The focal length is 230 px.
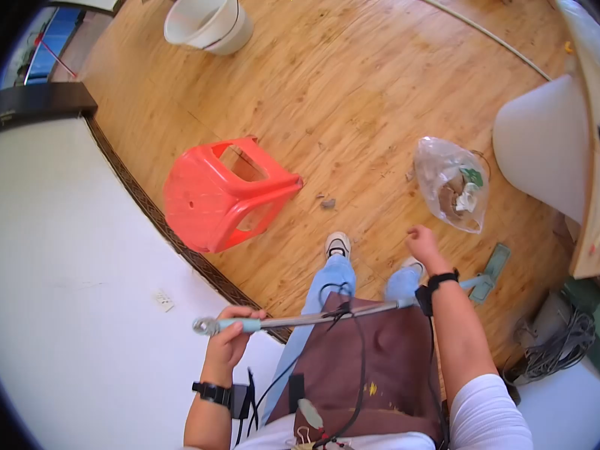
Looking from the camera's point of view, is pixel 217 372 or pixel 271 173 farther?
pixel 271 173

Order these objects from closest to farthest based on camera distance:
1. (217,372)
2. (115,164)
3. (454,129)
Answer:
(217,372), (454,129), (115,164)

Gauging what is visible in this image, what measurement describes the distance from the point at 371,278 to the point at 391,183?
0.424 meters

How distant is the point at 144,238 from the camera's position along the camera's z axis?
972 millimetres

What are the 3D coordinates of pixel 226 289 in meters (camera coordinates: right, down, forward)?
(-0.387, 0.333, 1.127)

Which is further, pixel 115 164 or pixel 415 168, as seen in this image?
pixel 115 164

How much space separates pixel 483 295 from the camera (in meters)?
0.799

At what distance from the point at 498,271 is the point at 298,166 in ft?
3.413

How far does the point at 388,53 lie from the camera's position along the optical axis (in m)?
0.678

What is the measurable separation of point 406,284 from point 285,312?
2.217ft

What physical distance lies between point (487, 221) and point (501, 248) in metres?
0.152

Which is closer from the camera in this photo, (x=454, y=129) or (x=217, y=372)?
(x=217, y=372)

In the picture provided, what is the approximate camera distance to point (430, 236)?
45.5 centimetres

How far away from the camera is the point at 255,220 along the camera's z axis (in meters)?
1.071

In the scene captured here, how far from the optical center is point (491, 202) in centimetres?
72.0

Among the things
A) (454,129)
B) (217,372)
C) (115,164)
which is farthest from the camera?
(115,164)

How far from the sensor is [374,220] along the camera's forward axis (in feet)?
2.956

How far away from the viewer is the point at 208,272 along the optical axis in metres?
1.118

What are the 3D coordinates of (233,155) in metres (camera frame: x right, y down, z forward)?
(-0.301, -0.307, 0.966)

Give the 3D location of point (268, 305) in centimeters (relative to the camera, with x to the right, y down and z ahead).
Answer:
(-17.0, 42.5, 115.9)

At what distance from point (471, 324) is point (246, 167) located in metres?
0.960

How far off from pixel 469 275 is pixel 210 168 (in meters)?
1.133

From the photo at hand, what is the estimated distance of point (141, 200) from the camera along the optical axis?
1.132 meters
